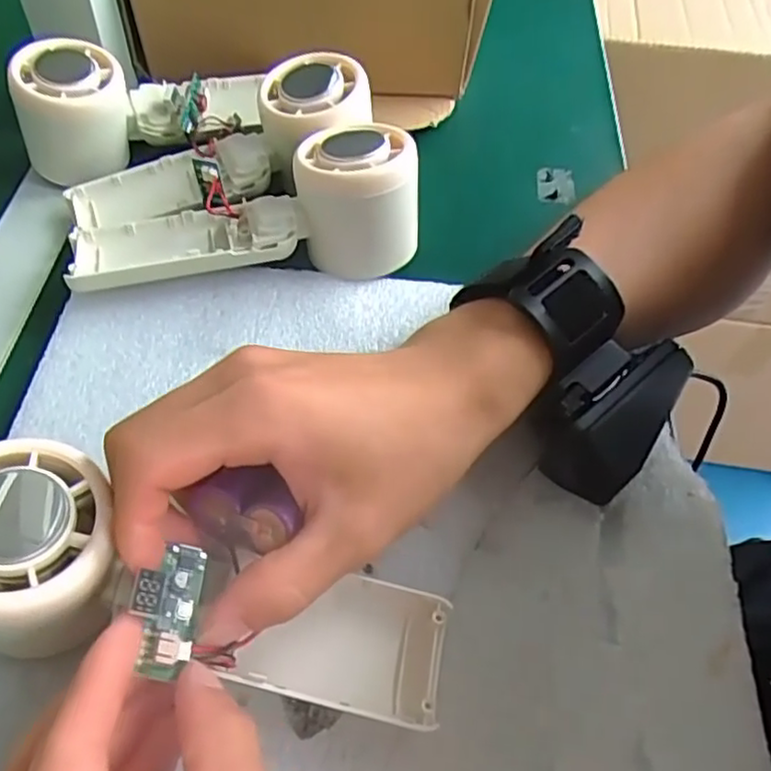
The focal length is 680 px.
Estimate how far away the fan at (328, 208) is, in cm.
31.5
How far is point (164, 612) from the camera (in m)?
0.187
